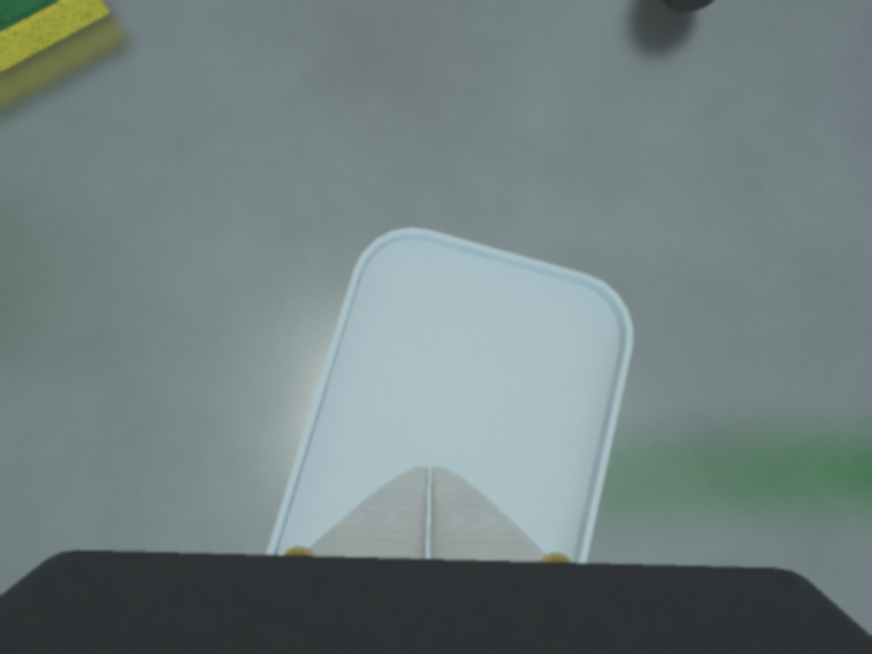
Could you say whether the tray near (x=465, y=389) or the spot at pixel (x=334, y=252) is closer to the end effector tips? the tray near (x=465, y=389)
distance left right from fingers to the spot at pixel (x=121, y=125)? left: 16.1 cm
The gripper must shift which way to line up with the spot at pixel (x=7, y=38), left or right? left
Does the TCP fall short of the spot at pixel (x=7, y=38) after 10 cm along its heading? yes
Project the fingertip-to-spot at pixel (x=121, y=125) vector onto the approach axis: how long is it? around 16.9 cm
